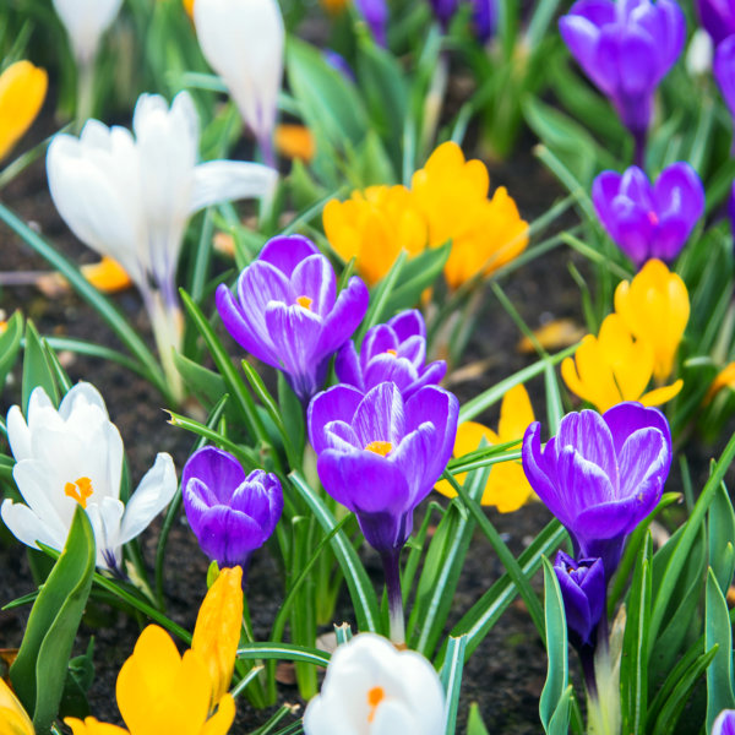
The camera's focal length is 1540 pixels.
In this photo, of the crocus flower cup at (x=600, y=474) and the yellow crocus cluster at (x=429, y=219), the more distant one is the yellow crocus cluster.
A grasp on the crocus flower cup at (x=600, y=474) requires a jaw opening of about 3.9 cm.
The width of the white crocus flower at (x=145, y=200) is 7.3 cm.
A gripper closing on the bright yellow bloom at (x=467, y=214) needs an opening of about 3.2 cm.
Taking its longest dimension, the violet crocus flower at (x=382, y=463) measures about 6.9 cm.
